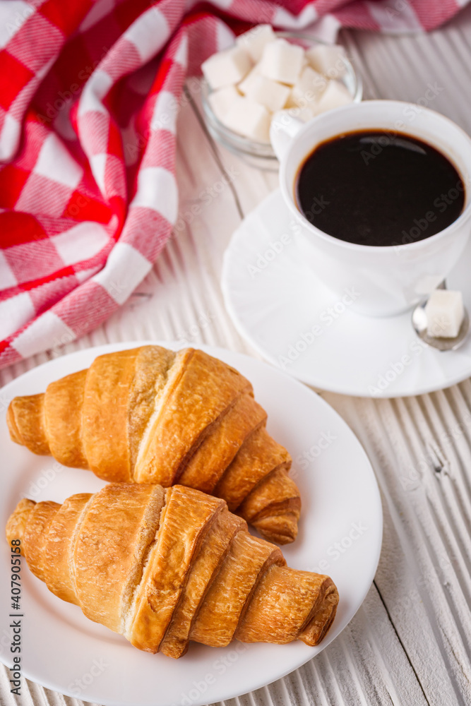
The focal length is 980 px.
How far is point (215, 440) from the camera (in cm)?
41.6
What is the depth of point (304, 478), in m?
0.441
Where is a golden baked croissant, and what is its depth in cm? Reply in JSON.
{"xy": [170, 570], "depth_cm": 38.4}
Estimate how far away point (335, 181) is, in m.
0.461
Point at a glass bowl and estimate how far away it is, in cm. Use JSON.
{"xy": [265, 149], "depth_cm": 53.8}
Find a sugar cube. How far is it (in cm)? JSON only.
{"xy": [226, 67], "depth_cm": 54.1}
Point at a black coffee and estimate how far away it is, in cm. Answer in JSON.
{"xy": [378, 189], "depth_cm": 45.6}
